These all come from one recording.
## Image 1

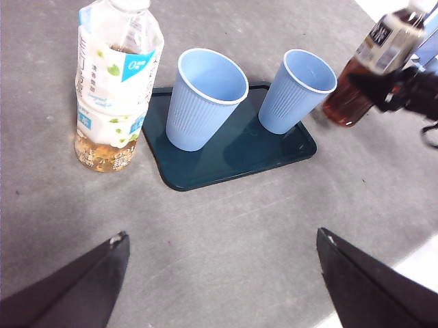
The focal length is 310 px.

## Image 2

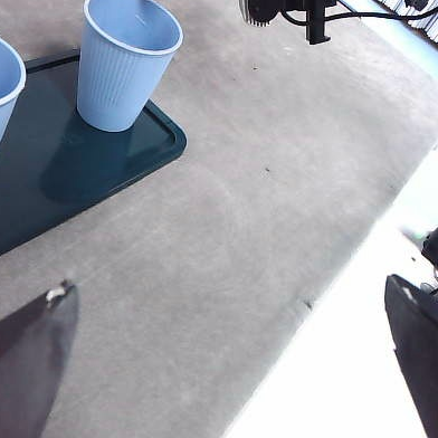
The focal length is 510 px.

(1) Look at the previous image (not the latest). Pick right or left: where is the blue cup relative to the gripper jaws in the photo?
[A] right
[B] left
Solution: A
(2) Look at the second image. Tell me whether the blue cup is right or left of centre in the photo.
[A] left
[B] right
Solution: A
